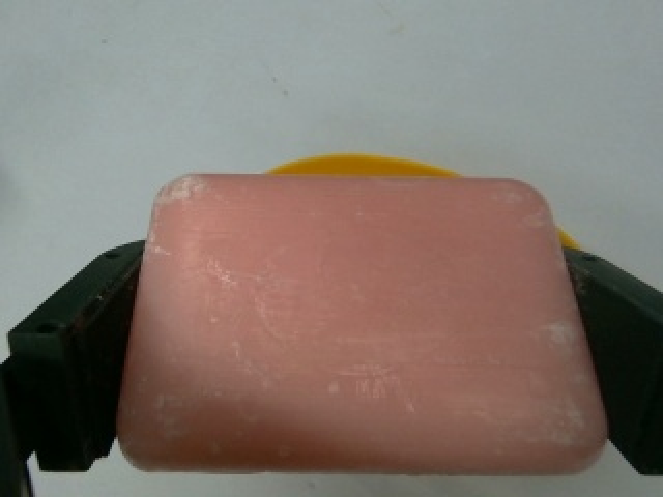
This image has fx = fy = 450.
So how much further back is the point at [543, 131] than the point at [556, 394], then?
About 5.4 inches
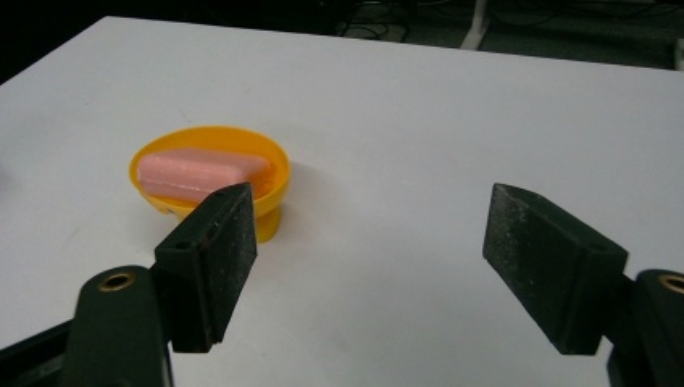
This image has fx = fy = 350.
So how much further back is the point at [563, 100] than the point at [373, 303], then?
About 3.4 inches
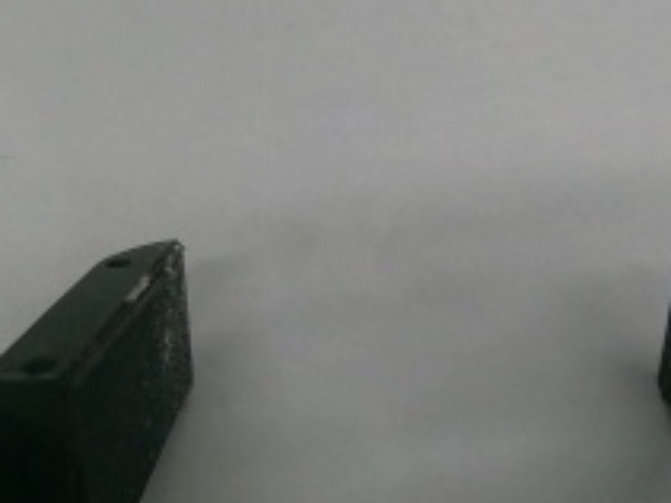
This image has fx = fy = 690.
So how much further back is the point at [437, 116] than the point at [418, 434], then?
About 1.0 inches
